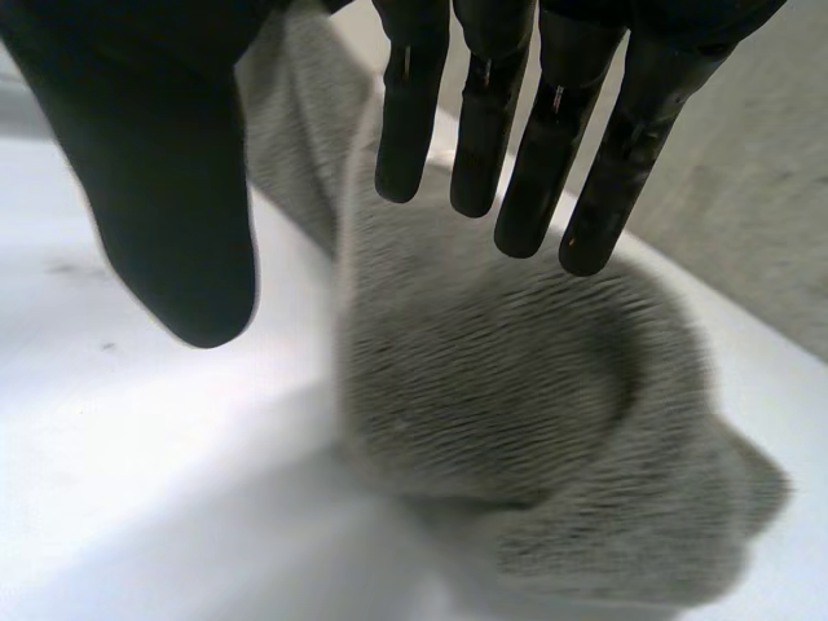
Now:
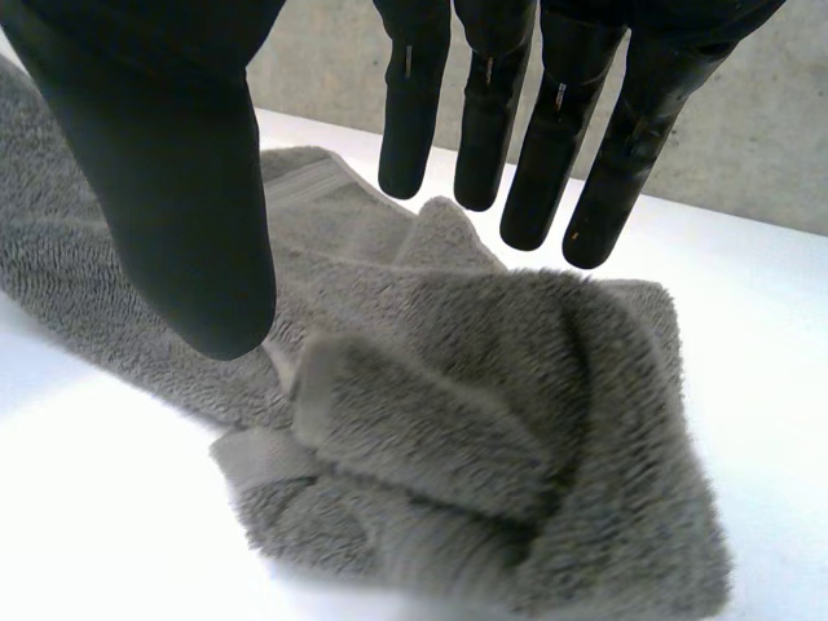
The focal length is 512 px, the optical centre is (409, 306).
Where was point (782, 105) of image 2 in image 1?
out of view
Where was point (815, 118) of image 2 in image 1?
out of view
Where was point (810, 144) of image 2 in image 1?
out of view
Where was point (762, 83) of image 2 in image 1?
out of view
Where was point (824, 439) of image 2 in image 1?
out of view
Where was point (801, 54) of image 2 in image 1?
out of view
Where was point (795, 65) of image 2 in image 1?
out of view
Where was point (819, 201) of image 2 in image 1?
out of view
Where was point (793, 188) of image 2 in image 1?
out of view
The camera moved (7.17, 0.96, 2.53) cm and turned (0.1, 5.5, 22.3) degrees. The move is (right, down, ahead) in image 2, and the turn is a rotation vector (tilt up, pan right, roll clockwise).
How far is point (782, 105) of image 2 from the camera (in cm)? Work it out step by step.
Same point in image 1: out of view, so can't triangulate
Depth ≈ 53.8 cm
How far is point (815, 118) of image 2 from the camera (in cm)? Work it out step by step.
Same point in image 1: out of view, so can't triangulate
Depth ≈ 52.8 cm
